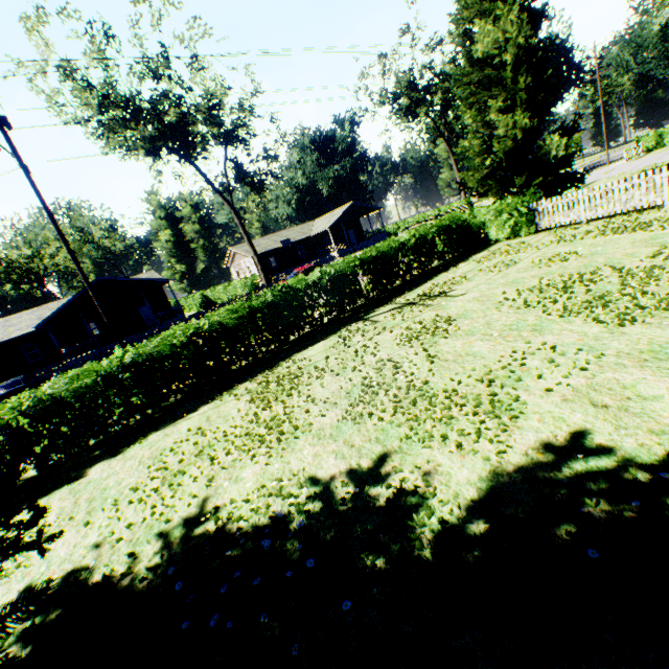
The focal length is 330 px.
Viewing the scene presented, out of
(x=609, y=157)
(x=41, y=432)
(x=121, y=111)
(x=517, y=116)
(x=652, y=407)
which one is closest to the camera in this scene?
(x=652, y=407)

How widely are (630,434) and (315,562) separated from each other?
3620 millimetres

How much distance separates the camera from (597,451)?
3545 millimetres

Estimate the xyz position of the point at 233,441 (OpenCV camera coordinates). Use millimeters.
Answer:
(-1961, 2083, 6504)

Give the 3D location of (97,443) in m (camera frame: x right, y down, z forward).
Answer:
(-6.58, 3.04, 9.30)

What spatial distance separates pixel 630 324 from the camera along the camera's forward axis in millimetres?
5598

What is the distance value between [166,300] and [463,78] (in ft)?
108

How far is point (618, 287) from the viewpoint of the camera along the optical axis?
22.8 feet

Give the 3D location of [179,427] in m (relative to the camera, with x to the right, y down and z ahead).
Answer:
(-3.88, 2.31, 8.35)

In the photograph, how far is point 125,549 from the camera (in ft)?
15.4

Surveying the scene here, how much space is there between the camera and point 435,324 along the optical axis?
29.0 feet

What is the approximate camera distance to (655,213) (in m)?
11.6

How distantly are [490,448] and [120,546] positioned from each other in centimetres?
529

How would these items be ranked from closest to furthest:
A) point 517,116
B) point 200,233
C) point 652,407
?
point 652,407 < point 517,116 < point 200,233

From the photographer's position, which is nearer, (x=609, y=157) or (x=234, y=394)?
(x=234, y=394)

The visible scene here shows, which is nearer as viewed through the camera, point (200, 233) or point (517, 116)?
point (517, 116)

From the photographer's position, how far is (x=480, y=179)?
20359mm

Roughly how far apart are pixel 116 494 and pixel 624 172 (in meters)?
36.3

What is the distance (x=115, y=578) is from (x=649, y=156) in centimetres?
4686

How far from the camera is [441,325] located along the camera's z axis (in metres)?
8.43

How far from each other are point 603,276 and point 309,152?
222ft

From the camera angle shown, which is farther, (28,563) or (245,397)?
(245,397)

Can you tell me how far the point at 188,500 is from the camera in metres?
5.28
